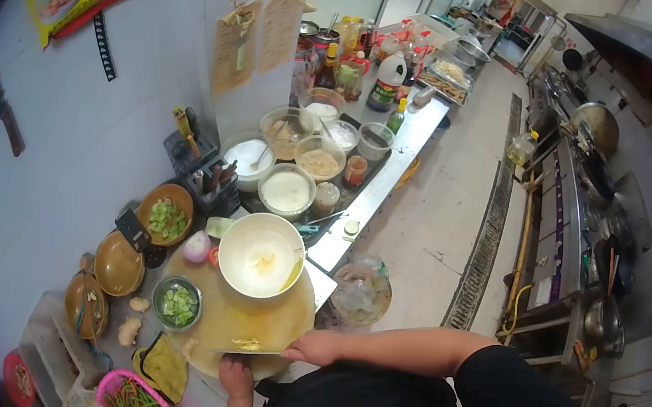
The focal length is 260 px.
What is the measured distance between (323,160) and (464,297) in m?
1.426

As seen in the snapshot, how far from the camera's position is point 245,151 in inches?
30.30

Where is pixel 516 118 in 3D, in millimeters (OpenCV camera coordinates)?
(2877, -1313, 3060)

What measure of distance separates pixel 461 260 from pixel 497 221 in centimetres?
65.0

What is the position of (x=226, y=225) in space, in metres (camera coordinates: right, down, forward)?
(-0.271, 0.061, 0.676)

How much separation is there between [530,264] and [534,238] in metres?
0.255

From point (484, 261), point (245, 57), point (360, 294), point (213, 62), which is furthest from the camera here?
point (484, 261)

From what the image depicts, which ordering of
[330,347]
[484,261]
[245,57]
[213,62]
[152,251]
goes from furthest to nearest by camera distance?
[484,261] > [152,251] > [245,57] > [213,62] > [330,347]

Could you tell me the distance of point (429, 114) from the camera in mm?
1206

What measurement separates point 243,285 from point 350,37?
111.4 centimetres

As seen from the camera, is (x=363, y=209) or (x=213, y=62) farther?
(x=363, y=209)

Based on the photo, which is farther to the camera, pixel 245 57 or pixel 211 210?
pixel 211 210

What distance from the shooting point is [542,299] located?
1086 mm

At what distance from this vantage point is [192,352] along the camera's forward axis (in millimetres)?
519

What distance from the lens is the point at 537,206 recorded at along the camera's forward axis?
6.735 ft

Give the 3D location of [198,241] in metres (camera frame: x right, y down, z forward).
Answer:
(-0.336, 0.099, 0.625)

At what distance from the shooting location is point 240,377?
46.9 centimetres

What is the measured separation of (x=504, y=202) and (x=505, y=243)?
47.8 cm

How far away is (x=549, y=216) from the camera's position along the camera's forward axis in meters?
1.470

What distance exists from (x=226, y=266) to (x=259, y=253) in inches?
4.29

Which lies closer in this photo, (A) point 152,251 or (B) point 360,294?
(A) point 152,251

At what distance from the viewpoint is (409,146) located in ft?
3.365

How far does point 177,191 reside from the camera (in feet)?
2.318
